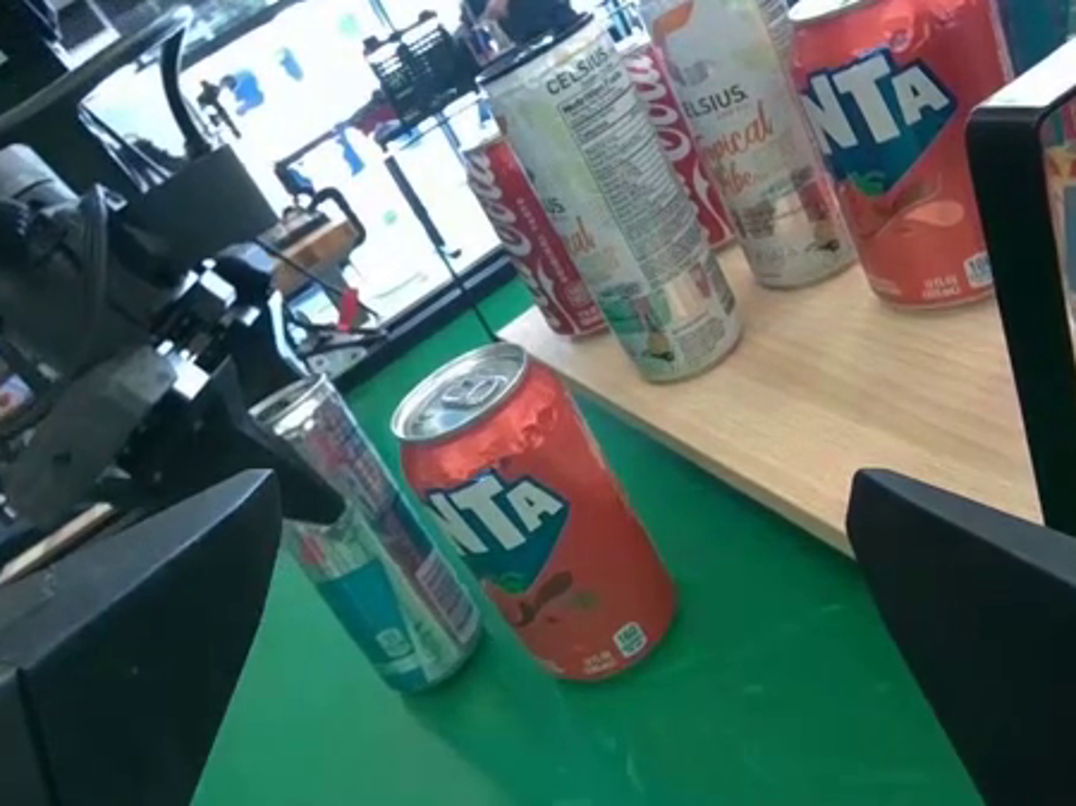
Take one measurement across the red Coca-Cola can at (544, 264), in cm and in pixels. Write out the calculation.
Actual size ≈ 11.8 cm
Endpoints: (478, 144), (582, 333)
Size in pixels = sqrt((582 - 478)^2 + (333 - 144)^2) = 216 px
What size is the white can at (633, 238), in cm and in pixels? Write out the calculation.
Actual size ≈ 15.4 cm
Endpoints: (536, 43), (700, 370)
Size in pixels = sqrt((700 - 536)^2 + (370 - 43)^2) = 366 px
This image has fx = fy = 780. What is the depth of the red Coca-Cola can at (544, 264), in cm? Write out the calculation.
Distance from the camera = focal length * actual size / size in pixels = 780 * 11.8 / 216 = 42.6 cm
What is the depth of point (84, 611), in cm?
6.6
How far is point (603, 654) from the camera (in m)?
0.286
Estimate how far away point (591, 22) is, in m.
0.297
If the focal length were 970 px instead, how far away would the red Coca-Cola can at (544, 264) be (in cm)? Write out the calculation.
Distance from the camera = focal length * actual size / size in pixels = 970 * 11.8 / 216 = 53.0 cm
